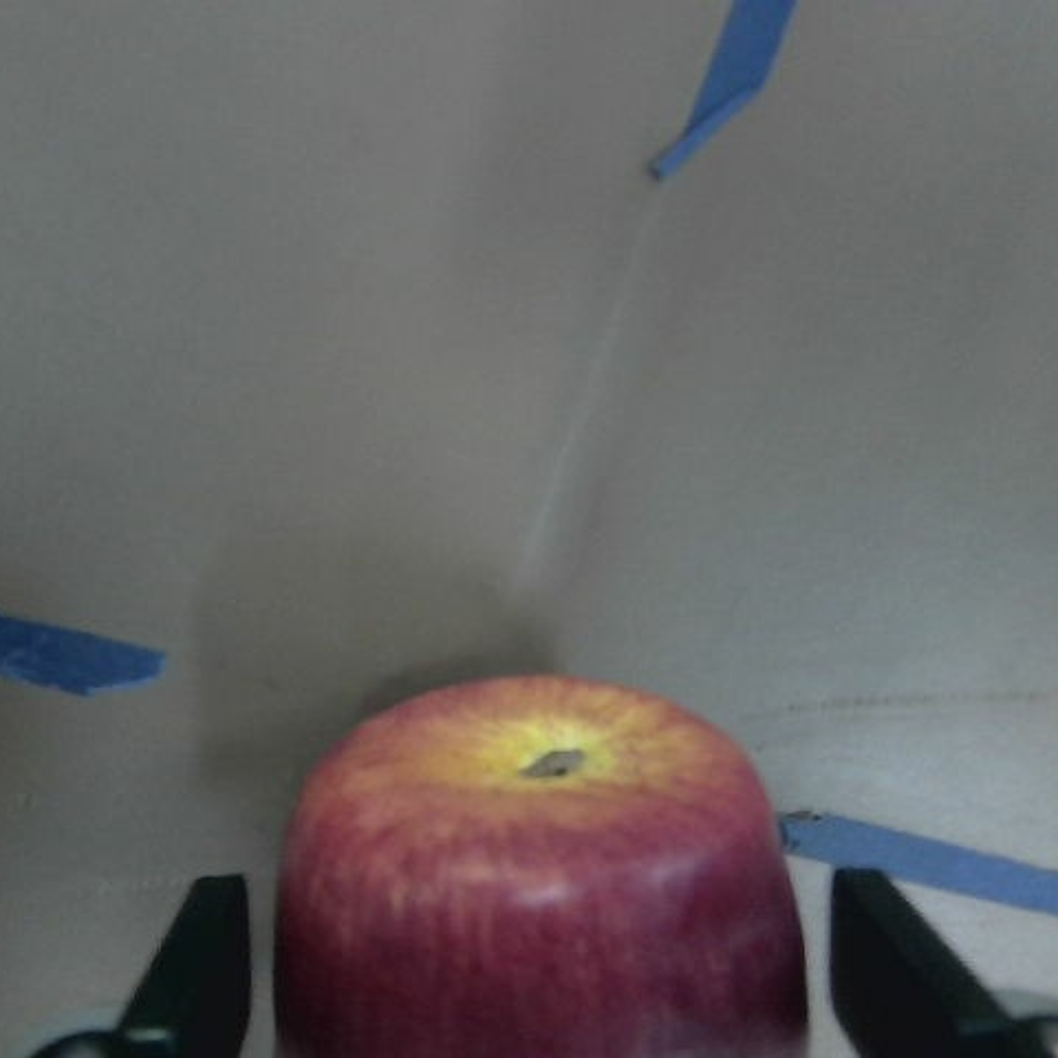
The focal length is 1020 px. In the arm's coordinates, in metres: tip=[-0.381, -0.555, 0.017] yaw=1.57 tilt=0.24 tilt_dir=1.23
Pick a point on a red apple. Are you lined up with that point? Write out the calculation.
Red apple: pixel (532, 869)
Where the gripper would land: (494, 832)
Gap right in the image ≈ -0.011 m (as if seen from straight overhead; perspective puts the point's pixel right of the landing spot)
Gap up in the image ≈ 0.028 m (as if seen from straight overhead; perspective puts the point's pixel below the landing spot)
Image right, in the arm's axes = (cos(yaw), sin(yaw)) = (cos(1.57), sin(1.57)) = (0.001, 1.000)
Image up, in the arm's axes = (-sin(yaw), cos(yaw)) = (-1.000, 0.001)
Move = gap right × image right + gap up × image up = -0.011 × (0.001, 1.000) + 0.028 × (-1.000, 0.001) = (-0.028, -0.011) m
Target = tip + move = (-0.381, -0.555) + (-0.028, -0.011) = (-0.409, -0.566) m
Distance to move = √((-0.028)² + (-0.011)²) = 0.030 m
Lined up (within 0.02 m)? 0.030 ≥ 0.02, so no
